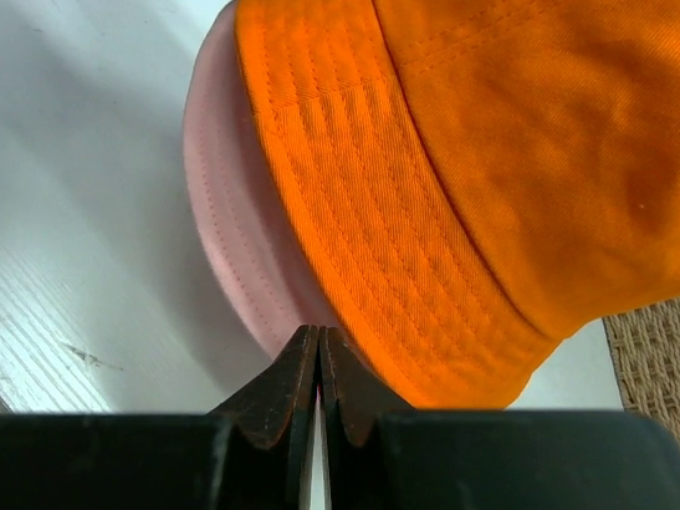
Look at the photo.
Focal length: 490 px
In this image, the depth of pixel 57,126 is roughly 0.266 metres.
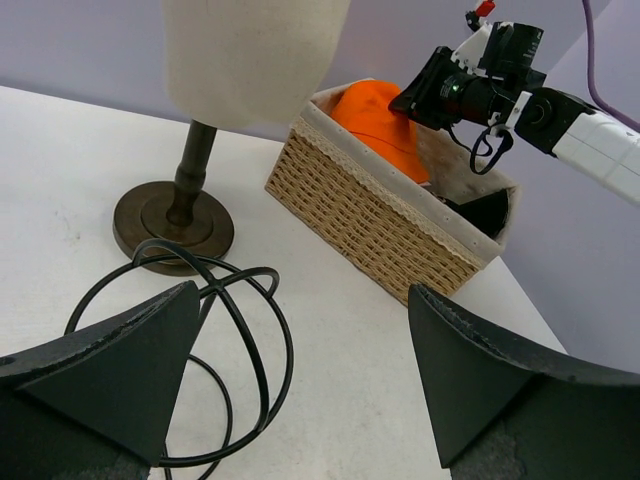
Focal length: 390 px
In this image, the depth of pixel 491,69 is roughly 0.469 metres.
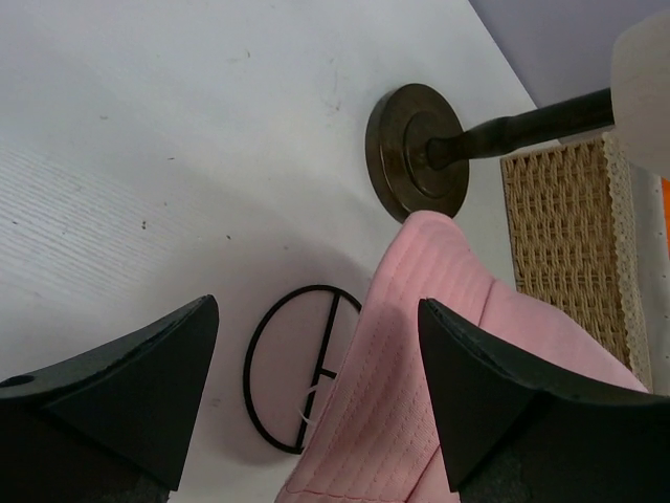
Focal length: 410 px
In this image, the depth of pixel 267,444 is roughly 0.325 metres.
